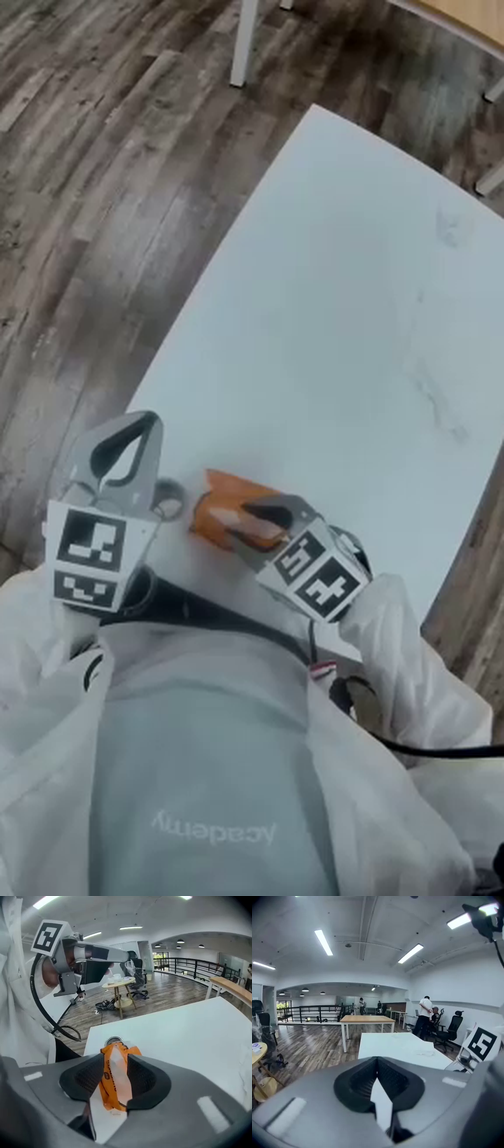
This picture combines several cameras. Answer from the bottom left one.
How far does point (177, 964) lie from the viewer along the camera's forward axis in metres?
2.969

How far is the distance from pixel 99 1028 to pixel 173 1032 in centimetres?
28.9

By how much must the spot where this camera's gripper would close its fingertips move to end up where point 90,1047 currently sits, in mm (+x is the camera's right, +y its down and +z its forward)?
(-113, 47, 146)

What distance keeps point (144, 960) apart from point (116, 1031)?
18.367ft

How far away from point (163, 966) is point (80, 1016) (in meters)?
5.130

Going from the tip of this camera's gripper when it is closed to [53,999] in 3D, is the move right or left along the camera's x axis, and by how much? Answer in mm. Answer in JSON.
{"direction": "left", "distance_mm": 2691}

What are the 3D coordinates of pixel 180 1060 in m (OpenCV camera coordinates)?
(0.148, 0.101, 0.166)

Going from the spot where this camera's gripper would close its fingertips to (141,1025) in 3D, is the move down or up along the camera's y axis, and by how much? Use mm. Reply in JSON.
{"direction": "up", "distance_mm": 36}

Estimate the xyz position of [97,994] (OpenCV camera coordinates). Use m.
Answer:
(-1.228, -1.209, 2.987)

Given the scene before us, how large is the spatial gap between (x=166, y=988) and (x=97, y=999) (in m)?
2.393

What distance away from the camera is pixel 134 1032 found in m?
0.270

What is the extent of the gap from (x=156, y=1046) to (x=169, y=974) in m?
4.527

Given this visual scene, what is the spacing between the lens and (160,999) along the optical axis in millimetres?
1715

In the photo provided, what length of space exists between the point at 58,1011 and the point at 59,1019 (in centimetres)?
34.1

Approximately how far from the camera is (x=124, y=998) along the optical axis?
4.888 feet

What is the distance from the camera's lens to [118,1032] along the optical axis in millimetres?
284

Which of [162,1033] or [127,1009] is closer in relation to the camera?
[162,1033]

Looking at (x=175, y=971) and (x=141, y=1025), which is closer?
(x=141, y=1025)

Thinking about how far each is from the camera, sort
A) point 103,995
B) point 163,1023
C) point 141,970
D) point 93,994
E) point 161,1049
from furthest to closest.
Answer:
1. point 93,994
2. point 103,995
3. point 141,970
4. point 163,1023
5. point 161,1049

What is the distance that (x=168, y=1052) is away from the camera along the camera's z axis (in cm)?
19.3

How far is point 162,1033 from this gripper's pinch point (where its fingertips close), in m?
0.199

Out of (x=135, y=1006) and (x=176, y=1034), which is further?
(x=135, y=1006)

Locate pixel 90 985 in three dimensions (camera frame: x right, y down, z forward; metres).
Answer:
(-2.265, -2.386, 4.143)

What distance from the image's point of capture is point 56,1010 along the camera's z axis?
2046mm

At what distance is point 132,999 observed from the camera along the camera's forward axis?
1420 millimetres

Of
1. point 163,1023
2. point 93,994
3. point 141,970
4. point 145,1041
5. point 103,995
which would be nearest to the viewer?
point 145,1041

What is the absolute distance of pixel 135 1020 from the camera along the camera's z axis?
12.21 inches
